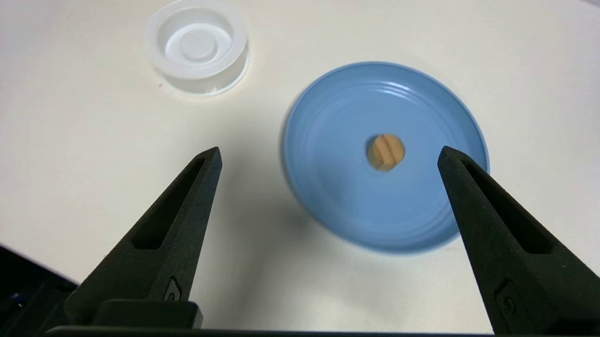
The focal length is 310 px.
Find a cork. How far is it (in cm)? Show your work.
Position in the image: (386, 152)
Edges: (372, 166), (399, 138)
Apparent span = √((399 − 372)² + (166 − 138)²) = 39 px
Actual span ≈ 3.7 cm
Depth = focal length × actual span / apparent span = 310 × 3.7 / 39 = 29.4 cm
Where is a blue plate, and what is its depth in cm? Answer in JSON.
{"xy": [384, 208], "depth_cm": 29.3}
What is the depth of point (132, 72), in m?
0.325
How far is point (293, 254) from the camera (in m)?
0.276
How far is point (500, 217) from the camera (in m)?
0.085
